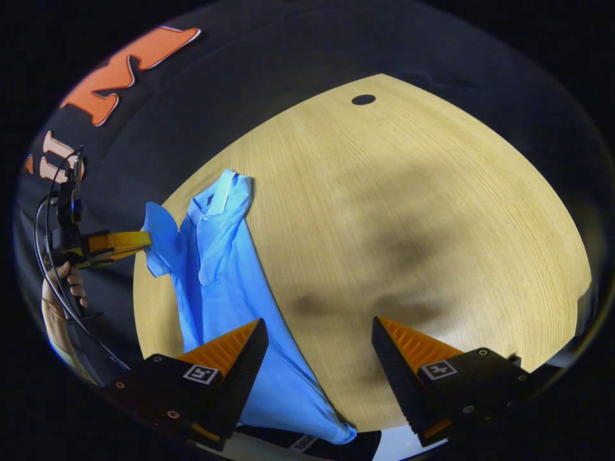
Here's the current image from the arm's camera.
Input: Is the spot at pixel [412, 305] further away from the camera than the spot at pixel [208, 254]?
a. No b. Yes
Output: a. No
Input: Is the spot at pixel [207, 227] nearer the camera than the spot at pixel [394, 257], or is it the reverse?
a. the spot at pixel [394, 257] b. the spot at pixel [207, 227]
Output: a. the spot at pixel [394, 257]
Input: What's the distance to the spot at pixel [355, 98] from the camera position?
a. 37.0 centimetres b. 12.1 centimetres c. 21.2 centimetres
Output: a. 37.0 centimetres
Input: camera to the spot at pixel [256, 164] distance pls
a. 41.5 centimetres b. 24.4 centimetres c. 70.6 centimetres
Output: a. 41.5 centimetres
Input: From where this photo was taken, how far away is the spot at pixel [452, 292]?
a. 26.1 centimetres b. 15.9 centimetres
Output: b. 15.9 centimetres
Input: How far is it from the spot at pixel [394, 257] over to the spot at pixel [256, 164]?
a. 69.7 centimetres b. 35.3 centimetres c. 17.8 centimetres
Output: b. 35.3 centimetres
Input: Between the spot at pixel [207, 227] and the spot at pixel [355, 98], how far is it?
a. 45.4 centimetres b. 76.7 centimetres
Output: a. 45.4 centimetres
